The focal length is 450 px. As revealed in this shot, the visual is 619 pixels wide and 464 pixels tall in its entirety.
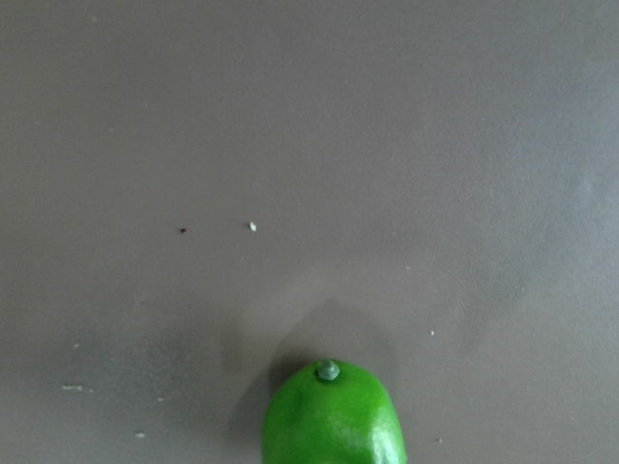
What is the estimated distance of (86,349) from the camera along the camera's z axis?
17.5cm

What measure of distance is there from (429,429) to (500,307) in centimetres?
6.5

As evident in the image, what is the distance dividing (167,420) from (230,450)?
31 mm

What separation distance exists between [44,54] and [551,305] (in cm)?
20.3

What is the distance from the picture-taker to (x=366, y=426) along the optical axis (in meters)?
0.143

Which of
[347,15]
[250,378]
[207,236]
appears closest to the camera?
[347,15]

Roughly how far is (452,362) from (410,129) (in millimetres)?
99

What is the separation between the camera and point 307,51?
0.141 m

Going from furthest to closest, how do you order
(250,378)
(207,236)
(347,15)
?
(250,378), (207,236), (347,15)

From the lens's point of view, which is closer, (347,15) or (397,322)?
(347,15)

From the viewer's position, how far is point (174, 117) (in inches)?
5.76

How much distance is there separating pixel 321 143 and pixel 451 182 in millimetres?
48

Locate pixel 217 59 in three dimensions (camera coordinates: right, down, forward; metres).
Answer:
(-0.029, -0.054, 0.141)

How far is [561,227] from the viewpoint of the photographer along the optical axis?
168 millimetres

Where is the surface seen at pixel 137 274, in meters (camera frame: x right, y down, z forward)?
(-0.064, 0.016, 0.165)

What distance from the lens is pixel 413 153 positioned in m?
0.155

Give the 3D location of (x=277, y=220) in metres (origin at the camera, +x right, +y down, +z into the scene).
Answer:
(-0.012, -0.003, 0.161)

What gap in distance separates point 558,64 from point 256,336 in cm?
14.5

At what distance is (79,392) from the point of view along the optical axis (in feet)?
0.597

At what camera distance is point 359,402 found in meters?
0.146

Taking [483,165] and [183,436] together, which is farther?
[183,436]

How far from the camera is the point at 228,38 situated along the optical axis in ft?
0.456

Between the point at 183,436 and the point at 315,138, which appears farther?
the point at 183,436
